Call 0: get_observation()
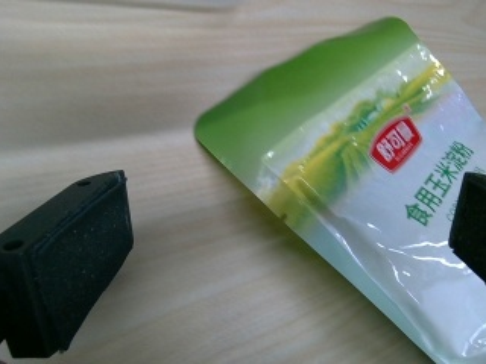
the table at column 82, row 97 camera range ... 0.12 m.
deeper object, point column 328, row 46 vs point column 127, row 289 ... Point column 328, row 46.
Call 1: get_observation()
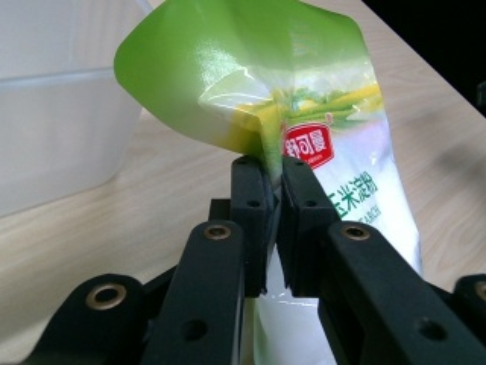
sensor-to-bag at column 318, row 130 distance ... 0.14 m.
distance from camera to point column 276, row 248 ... 0.10 m.
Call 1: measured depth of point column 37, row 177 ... 0.14 m.
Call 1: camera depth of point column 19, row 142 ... 0.12 m.
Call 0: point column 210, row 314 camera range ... 0.13 m.
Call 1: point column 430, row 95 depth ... 0.46 m.
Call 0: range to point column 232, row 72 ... 0.15 m.
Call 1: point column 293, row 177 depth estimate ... 0.10 m.
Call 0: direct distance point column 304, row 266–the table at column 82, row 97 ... 0.11 m.
